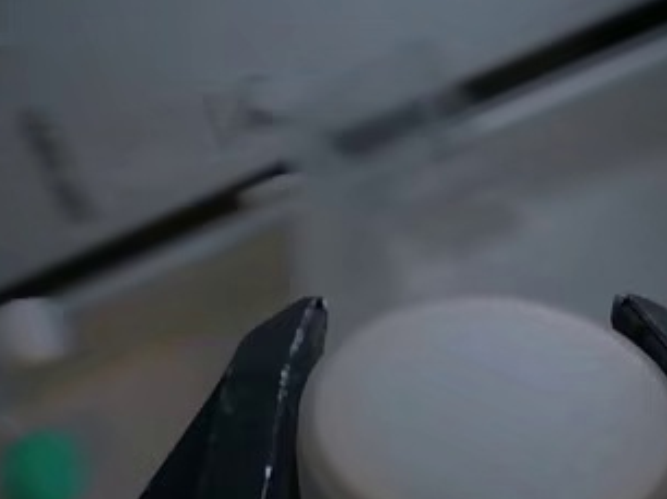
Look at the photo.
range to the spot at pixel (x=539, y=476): 0.07 meters
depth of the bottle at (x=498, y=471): 0.07 meters
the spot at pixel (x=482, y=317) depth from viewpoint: 0.08 meters
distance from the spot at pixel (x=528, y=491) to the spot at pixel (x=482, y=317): 0.02 meters
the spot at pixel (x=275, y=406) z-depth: 0.08 meters
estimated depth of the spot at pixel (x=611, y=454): 0.07 meters
